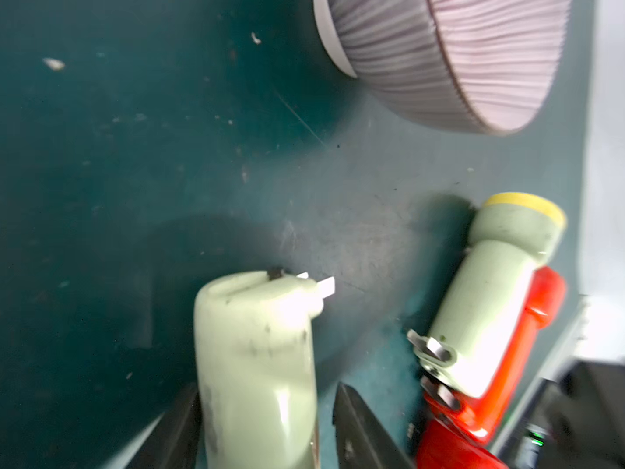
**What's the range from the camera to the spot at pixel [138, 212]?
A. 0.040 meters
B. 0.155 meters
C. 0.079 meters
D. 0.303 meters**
C

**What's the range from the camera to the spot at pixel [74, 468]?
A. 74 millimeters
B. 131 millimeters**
A

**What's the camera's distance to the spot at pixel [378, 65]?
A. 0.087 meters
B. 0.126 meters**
A

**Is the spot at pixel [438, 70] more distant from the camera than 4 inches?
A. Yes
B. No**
B

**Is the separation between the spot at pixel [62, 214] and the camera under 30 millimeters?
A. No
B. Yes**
A

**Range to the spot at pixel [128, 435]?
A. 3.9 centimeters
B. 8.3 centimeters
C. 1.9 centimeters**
B

